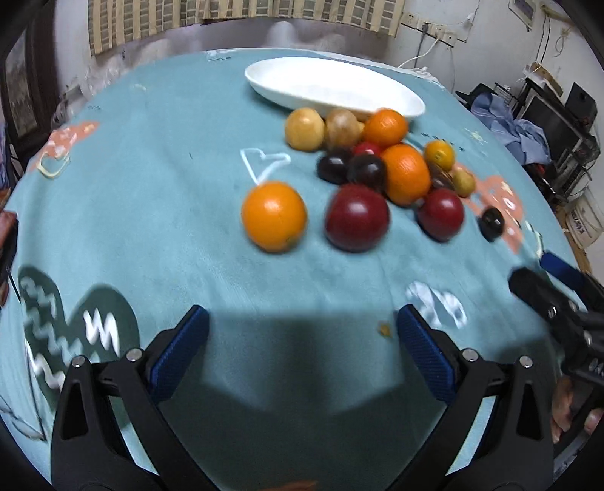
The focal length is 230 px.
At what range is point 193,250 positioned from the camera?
0.415ft

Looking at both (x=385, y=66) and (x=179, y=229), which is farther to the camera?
(x=385, y=66)

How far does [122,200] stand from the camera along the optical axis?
14.0 cm

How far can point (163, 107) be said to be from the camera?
9.00 inches

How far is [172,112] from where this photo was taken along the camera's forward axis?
220mm

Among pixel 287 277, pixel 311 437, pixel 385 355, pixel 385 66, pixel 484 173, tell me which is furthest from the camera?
pixel 385 66

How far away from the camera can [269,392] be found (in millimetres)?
89

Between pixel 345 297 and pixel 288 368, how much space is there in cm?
4.8

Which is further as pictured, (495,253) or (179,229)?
(495,253)

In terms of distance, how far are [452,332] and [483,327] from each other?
0.032 metres

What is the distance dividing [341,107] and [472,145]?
24.1 cm

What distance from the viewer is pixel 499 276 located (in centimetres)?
14.0

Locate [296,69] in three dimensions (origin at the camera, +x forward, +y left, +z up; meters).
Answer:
(0.317, 0.009, 0.290)

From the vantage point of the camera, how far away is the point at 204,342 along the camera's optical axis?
0.096m

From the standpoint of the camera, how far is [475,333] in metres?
0.110

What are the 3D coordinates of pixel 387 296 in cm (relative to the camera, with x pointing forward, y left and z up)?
(12.3, -4.8, -3.2)

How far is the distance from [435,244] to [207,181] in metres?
0.176

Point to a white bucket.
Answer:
(583, 223)
